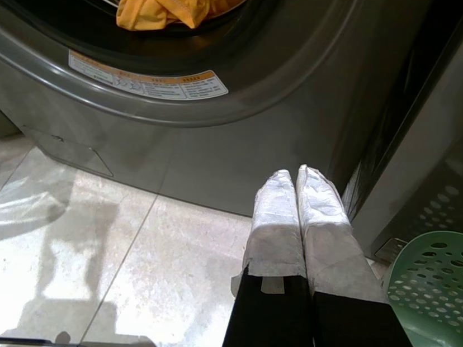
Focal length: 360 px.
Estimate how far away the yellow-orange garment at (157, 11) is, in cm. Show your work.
Real size ≈ 15.1 cm
Endpoints: (117, 11), (227, 11)
Size in the image = 227 - 117 = 110 px
Distance = focal length × real size / size in the image = 360 × 15.1 / 110 = 49.4 cm
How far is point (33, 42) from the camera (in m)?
0.51
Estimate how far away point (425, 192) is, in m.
0.49
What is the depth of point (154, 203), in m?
0.79
